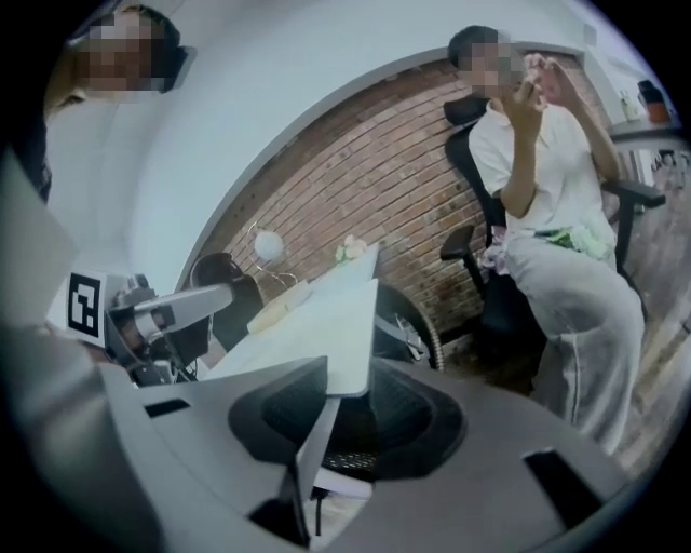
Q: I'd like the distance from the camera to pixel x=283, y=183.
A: 0.778 m
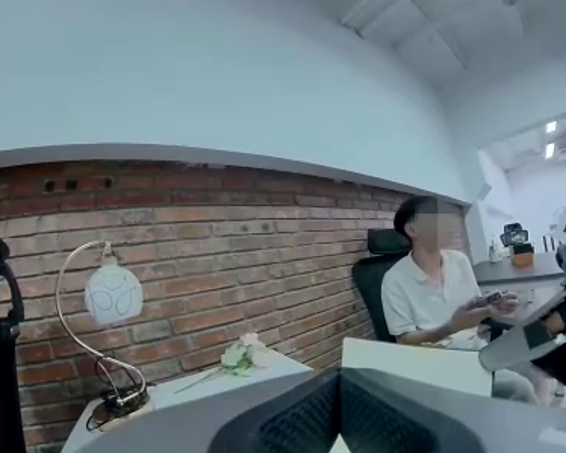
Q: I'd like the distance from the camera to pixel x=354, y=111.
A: 1.223 m
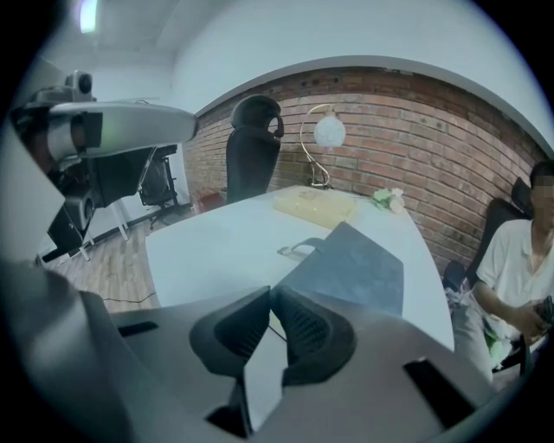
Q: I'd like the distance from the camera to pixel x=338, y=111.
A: 0.532 m
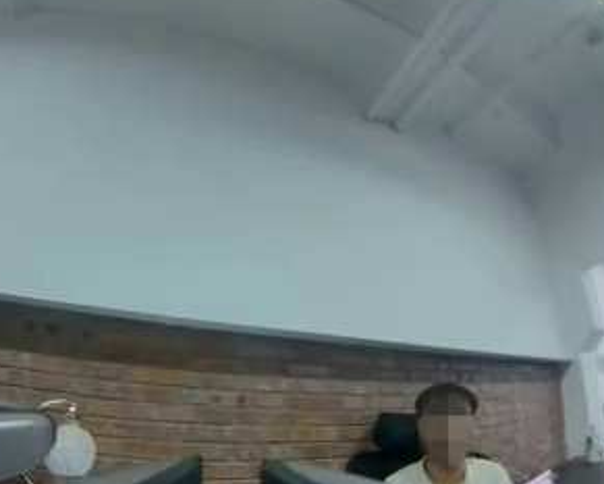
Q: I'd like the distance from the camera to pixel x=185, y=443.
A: 0.793 m
